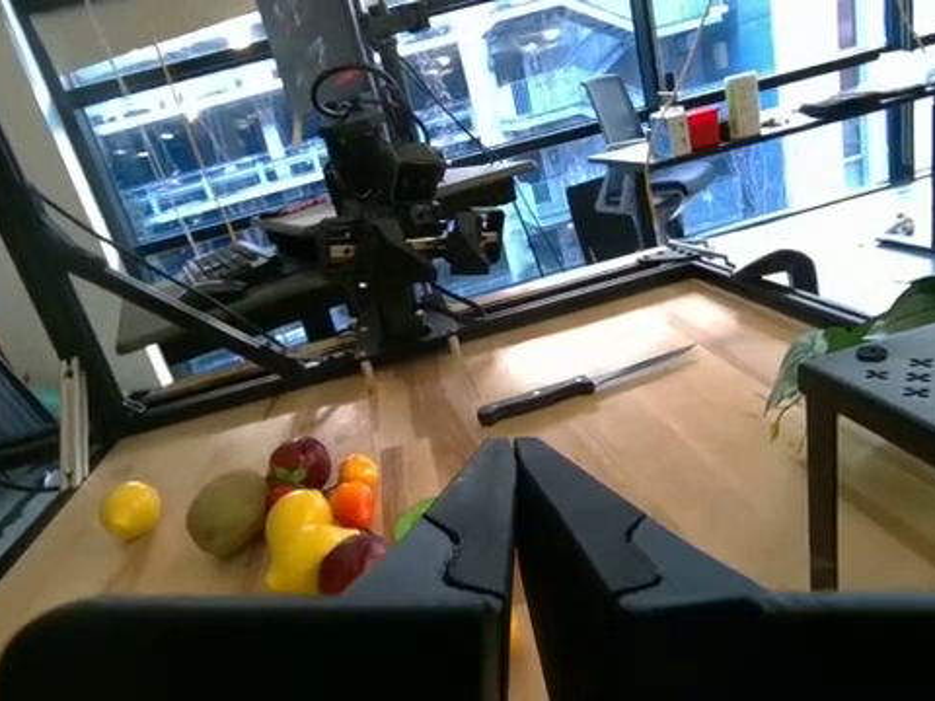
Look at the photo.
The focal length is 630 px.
- Asked to hand over the right-hand one of the two as seen in the picture, which would you give, the yellow lemon seen at column 133, row 505 or the red apple seen at column 299, row 458?
= the red apple
- If you scanned the image starting at its right edge, which would you reach last, the yellow lemon seen at column 133, row 505 or the red apple seen at column 299, row 458?
= the yellow lemon
- Which side edge of the image, left or right, would the fruit seen at column 228, row 503 reach first if pushed sideways along the shortest route out?
= left
